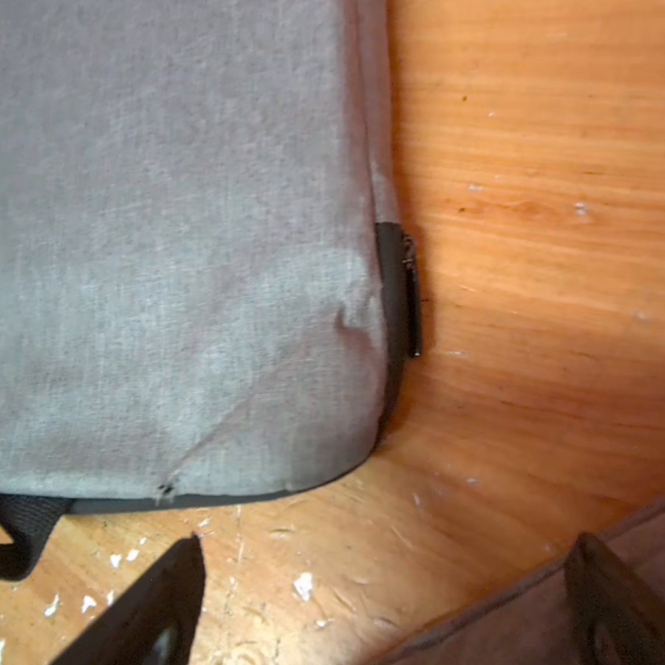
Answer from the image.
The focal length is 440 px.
To center on the grey laptop bag @ (79, 200), the arm must translate left.
In the wrist camera frame, the gripper points at the grey laptop bag @ (79, 200) by going up.
The fingertips would draw even with the grey laptop bag @ (79, 200) after a forward move of 8.5 cm.
